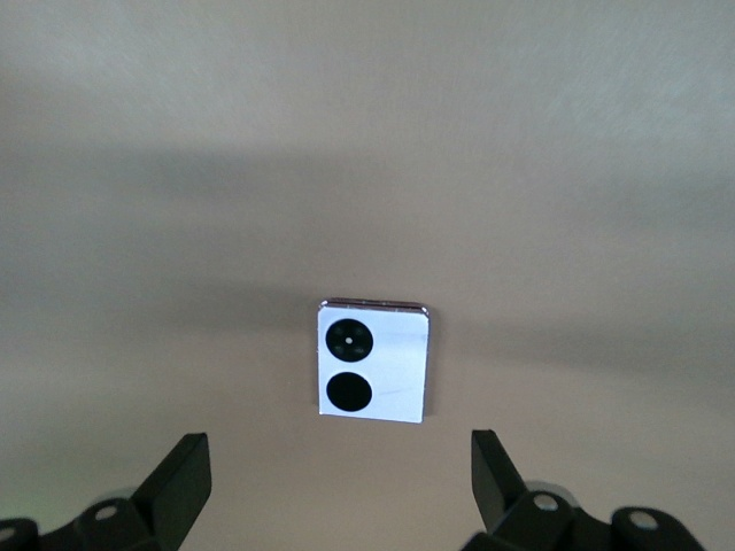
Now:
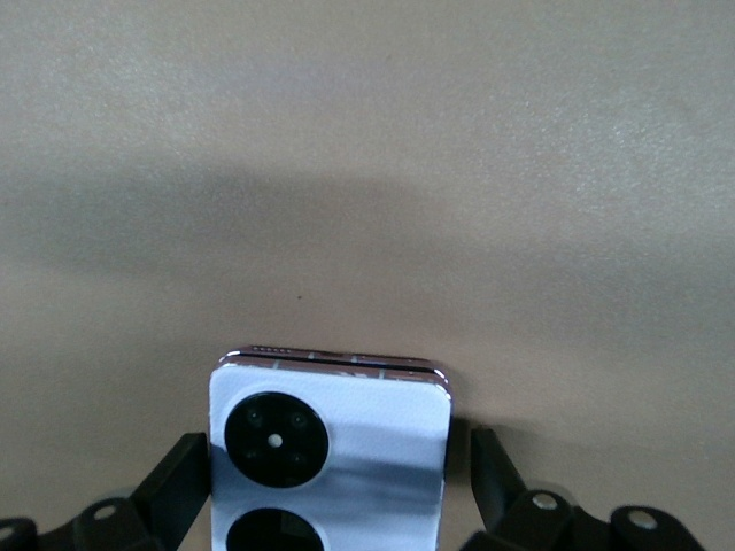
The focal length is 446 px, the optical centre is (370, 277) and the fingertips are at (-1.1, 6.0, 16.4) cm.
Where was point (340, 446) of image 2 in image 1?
[378, 342]
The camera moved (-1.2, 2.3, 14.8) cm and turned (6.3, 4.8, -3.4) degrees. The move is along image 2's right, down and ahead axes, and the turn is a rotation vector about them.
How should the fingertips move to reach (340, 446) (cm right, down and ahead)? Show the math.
Same point in image 1: (378, 342)
Lens distortion: small
With the camera's turn undone = (378, 342) rotated by (-6.3, -4.8, 3.4) degrees = (335, 393)
Parallax in y = 393 − 446 = -53 px
Pixels from centre = 393 − 277 = 116 px
Depth = (focal length × move down − pixels from centre × move ahead) / parallax = (446 × 2.3 − 116 × 14.8) / (-53) = (1025.8 − 1716.8) / (-53) = -691 / (-53) = 13.0 cm
Right of the camera = (x − centre x) × depth / focal length = (340 − 370) × 13.0 / 446 = -0.9 cm
Down from the camera = (y − centre y) × depth / focal length = (446 − 277) × 13.0 / 446 = 4.9 cm
From the fingertips = (right, down, depth) − fingertips = (-0.9, 4.9, 13.0) − (-1.1, 6.0, 16.4) = (0.2, -1.1, -3.4) cm
Would the fingertips close on that exact spot? maybe
